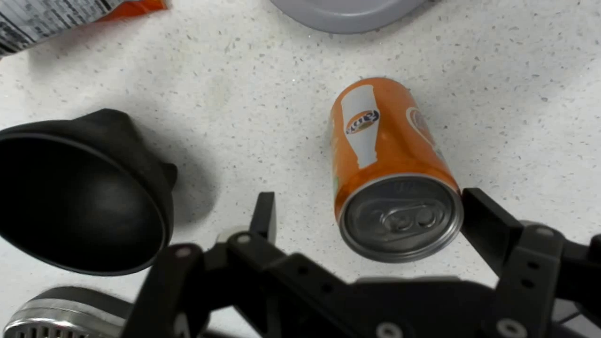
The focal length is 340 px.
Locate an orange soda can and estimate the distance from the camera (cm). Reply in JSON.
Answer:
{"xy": [383, 136], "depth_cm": 15.8}

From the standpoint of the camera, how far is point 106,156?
0.621ft

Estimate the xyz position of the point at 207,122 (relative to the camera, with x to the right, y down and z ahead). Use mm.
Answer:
(-68, -30, 245)

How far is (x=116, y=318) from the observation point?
14.06 inches

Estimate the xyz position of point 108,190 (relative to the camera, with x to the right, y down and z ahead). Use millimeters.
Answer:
(-152, 20, 267)

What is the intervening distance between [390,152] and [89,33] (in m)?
0.197

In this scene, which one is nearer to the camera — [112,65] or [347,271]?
[112,65]

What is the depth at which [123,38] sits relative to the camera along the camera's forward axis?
0.213 meters

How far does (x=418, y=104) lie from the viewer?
230 millimetres

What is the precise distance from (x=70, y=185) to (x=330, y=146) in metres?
0.194

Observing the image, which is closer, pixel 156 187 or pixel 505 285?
pixel 505 285

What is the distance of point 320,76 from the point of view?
22.1 centimetres

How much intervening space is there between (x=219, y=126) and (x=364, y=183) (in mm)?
141

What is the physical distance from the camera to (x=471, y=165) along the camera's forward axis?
25.5cm

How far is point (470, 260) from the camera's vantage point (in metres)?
0.315

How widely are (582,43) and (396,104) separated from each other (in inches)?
4.79

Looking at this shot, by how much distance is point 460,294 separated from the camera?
0.287 feet

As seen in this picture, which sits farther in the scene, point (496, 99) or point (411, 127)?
point (496, 99)
